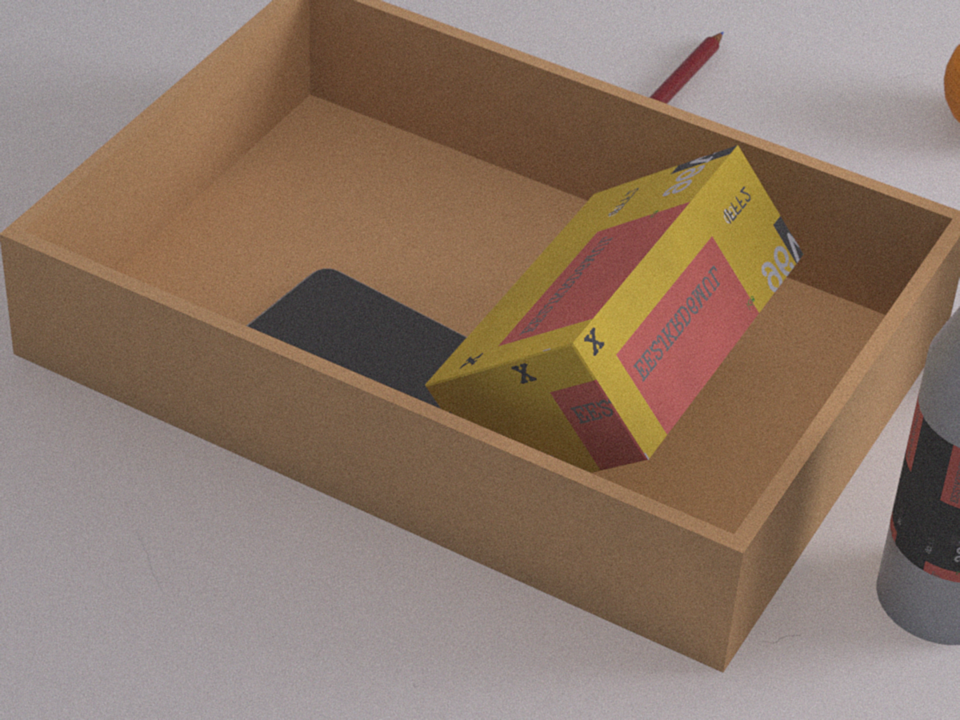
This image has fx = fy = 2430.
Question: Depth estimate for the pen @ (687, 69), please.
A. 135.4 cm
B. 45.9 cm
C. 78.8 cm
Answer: A.

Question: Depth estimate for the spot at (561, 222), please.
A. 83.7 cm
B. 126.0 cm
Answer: B.

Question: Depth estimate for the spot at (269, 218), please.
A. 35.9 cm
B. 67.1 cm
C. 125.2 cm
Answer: C.

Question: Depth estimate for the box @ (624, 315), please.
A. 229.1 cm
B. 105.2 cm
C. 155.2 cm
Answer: B.

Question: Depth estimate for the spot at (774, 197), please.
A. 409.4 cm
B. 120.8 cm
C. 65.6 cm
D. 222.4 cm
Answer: B.

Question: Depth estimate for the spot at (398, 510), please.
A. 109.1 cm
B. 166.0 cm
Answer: A.

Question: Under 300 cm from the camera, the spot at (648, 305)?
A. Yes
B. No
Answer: A.

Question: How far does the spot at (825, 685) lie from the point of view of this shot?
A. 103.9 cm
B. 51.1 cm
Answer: A.

